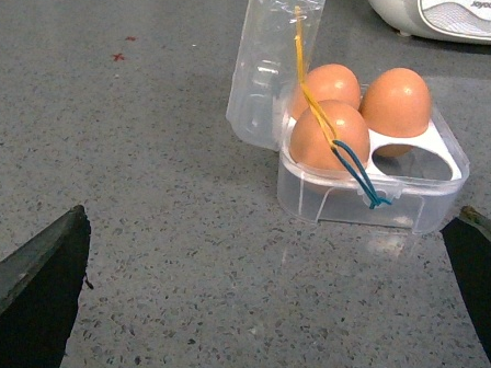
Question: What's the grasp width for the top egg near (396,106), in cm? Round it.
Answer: approximately 4 centimetres

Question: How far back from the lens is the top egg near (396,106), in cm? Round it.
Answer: approximately 25 centimetres

